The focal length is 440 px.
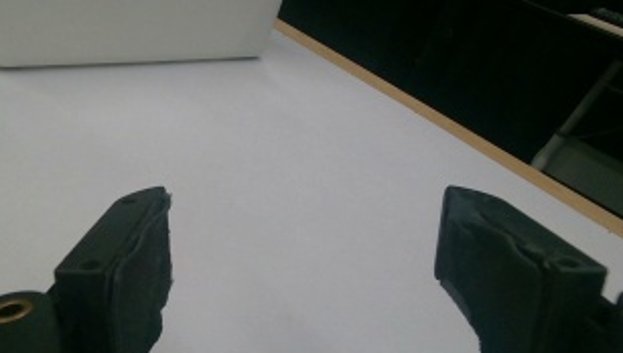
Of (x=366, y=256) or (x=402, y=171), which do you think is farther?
(x=402, y=171)

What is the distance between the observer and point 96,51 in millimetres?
328

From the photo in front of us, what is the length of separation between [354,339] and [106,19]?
28.2cm

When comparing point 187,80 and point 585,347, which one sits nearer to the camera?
point 585,347

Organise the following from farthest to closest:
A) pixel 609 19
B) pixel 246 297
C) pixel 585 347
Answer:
pixel 609 19, pixel 246 297, pixel 585 347

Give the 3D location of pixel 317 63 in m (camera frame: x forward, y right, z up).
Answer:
(0.509, 0.006, 0.128)

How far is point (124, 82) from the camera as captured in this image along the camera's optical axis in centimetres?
33.3

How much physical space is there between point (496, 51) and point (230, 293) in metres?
1.795

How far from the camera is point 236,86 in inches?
15.49

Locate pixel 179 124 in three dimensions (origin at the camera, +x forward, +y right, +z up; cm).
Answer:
(31.0, -9.5, 3.7)

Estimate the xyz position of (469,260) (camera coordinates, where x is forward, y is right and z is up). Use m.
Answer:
(0.092, 0.031, -0.017)

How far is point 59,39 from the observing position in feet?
0.993

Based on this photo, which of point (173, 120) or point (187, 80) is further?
point (187, 80)

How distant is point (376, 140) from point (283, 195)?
14.0 centimetres

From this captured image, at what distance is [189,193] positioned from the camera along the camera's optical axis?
25.2cm

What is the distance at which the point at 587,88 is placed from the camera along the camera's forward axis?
5.652 ft

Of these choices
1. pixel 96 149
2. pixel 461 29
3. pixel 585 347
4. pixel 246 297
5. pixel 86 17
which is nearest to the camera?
pixel 585 347

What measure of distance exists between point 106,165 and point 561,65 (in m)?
1.845

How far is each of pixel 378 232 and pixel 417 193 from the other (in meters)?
0.071

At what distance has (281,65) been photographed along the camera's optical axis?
46.9 cm

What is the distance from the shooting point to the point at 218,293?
7.91 inches

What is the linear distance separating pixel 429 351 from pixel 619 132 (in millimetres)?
1846

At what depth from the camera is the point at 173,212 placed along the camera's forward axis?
235 millimetres
